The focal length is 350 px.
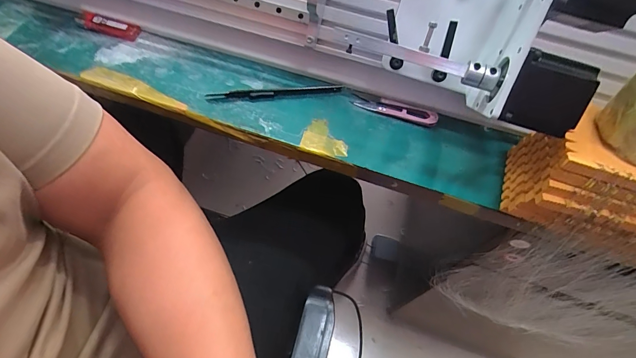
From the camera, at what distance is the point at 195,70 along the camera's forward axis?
428 millimetres

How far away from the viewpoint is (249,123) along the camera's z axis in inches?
15.86

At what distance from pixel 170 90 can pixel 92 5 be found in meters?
0.15

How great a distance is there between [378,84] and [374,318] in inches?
30.73

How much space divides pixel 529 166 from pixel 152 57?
44.1 cm

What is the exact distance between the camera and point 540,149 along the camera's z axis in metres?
0.33

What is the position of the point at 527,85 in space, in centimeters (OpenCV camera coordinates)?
(15.8, -7.1, 26.8)

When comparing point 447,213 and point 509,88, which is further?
point 447,213

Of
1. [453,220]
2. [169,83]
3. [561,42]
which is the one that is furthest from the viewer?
[453,220]

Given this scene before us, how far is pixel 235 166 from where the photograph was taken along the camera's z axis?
4.195 ft

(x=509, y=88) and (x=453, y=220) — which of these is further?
(x=453, y=220)

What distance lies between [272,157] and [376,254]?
46.6cm

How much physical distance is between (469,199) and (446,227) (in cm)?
70.0

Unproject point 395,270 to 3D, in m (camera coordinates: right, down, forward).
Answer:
(0.226, 0.268, 1.043)

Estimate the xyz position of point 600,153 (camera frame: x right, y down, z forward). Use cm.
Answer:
(22.9, -2.0, 28.8)

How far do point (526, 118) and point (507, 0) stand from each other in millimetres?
139

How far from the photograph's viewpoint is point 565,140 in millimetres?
291

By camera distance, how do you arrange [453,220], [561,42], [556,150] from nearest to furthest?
1. [556,150]
2. [561,42]
3. [453,220]

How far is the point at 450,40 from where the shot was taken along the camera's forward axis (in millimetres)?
351

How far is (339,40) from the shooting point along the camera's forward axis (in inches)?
15.48

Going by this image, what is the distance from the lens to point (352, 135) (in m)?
0.40

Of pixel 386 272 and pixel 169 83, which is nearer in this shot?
pixel 169 83

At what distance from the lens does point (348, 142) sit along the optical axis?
39.6cm
